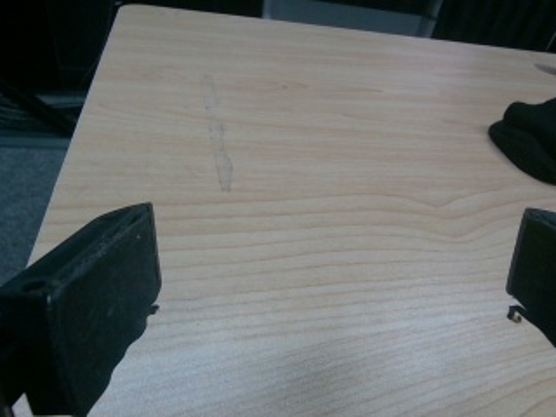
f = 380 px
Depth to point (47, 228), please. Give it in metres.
About 0.159 m
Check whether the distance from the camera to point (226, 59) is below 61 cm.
Yes
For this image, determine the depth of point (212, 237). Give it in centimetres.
About 16.8 cm
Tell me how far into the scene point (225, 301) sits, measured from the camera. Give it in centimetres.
About 14.4 cm
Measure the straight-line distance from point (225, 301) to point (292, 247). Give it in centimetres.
About 4.2 cm
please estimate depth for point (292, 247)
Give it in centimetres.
About 17.1 cm
